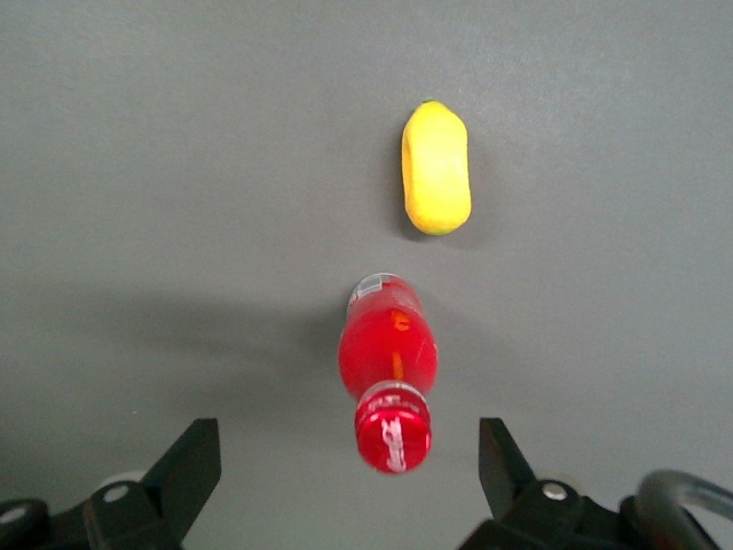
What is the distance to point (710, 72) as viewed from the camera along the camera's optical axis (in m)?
0.31

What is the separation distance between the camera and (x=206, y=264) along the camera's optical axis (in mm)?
325

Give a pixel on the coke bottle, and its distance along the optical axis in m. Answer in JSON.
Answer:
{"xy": [388, 368], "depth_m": 0.190}

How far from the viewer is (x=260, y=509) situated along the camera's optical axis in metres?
0.36

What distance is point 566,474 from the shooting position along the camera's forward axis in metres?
0.36

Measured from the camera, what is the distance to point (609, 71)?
0.31 meters

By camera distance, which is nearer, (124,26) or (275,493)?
(124,26)

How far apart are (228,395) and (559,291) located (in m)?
0.27

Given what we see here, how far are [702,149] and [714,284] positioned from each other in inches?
4.07

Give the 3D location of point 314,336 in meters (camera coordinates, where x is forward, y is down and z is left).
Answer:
(0.337, 0.046, 0.044)

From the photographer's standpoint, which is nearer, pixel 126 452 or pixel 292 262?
pixel 292 262

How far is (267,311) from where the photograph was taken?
1.092 feet

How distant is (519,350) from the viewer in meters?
0.34

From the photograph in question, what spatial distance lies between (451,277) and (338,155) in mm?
122

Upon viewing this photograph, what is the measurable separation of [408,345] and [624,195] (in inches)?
8.85

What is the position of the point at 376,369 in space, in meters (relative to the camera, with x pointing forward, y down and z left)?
(0.192, 0.041, -0.002)

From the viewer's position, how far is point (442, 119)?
272 mm

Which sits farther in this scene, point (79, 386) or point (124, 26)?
point (79, 386)
